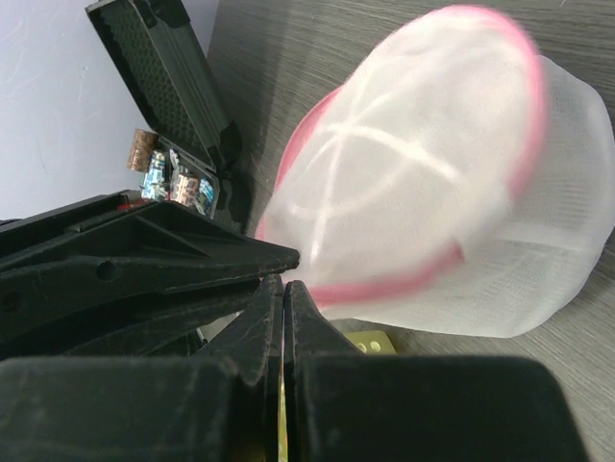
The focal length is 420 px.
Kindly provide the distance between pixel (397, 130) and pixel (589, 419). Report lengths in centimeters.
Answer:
19.4 centimeters
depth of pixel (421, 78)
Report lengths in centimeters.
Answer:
17.2 centimeters
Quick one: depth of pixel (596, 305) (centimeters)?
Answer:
22.8 centimeters
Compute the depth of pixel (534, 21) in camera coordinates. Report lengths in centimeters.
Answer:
26.1 centimeters
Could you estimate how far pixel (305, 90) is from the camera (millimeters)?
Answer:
455 millimeters
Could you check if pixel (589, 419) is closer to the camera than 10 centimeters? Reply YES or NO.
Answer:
NO
